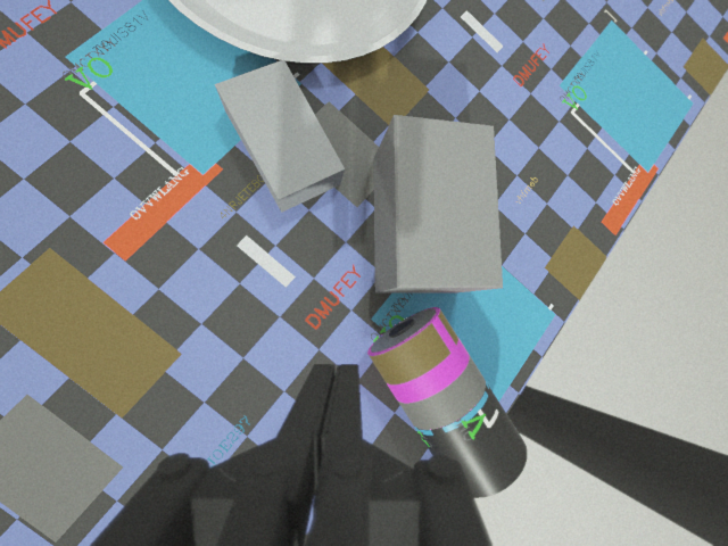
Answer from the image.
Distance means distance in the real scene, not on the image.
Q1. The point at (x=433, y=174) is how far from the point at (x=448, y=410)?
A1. ~82 mm.

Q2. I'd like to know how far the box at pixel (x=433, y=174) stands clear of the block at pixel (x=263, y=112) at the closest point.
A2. ~15 mm.

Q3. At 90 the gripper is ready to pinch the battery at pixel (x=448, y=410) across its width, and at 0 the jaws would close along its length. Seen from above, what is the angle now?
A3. ~57 degrees.

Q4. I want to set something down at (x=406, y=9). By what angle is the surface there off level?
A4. ~34 degrees.

